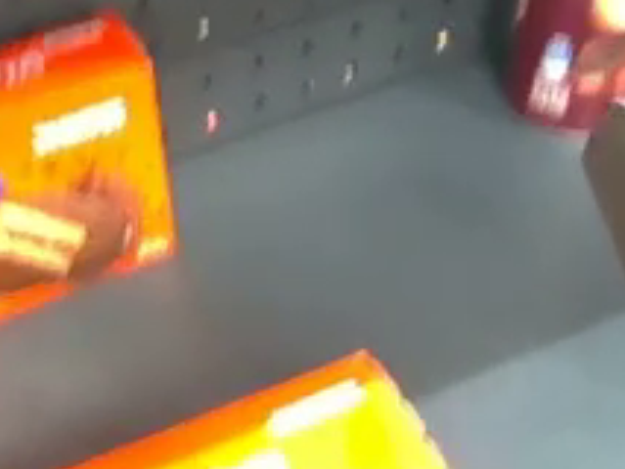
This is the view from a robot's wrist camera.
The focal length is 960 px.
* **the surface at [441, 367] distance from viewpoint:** 36.7 centimeters
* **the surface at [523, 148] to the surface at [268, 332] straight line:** 15.5 centimeters
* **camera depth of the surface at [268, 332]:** 37.2 centimeters
